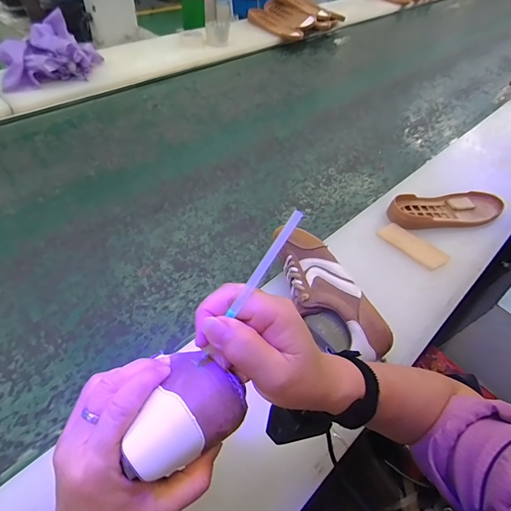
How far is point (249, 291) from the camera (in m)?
0.228
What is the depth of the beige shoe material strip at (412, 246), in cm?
66.4
